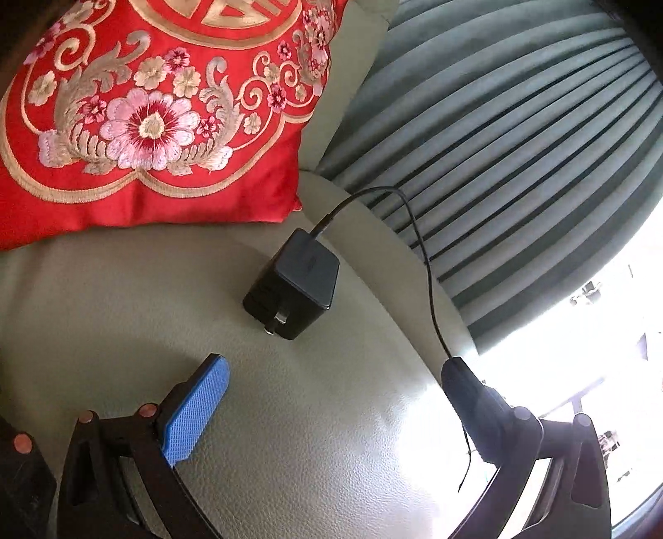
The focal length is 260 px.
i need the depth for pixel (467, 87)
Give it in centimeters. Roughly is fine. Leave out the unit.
37

